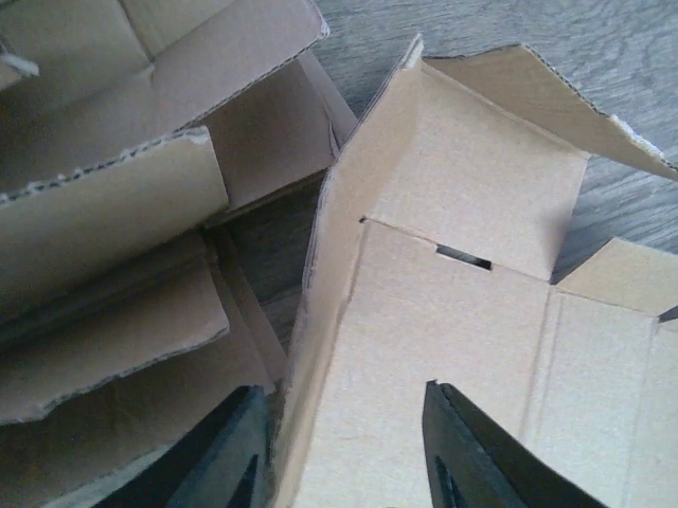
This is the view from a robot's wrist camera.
[request] Find the left/right offset of the plain brown cardboard paper box at pixel <467, 158> relative to the tips of the gripper. [centimetres] Format: JSON Count left as positive.
[reply] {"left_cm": -5.2}
[request] how far till the fingertips are even with the plain brown cardboard paper box at pixel <467, 158>
[centimetres] Format: JSON
[reply] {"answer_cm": 10.4}
[request] tell me up or down in the wrist image to point at the plain brown cardboard paper box at pixel <467, 158>
Format: JSON
[reply] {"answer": "up"}
